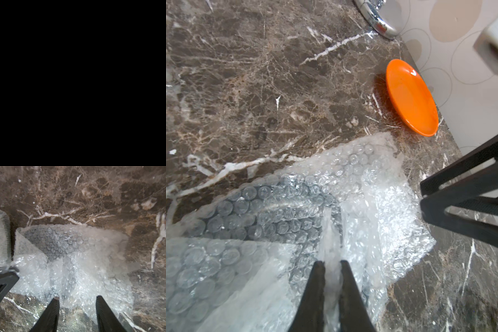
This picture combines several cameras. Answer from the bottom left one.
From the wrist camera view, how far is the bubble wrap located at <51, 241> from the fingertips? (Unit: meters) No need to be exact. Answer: 0.11m
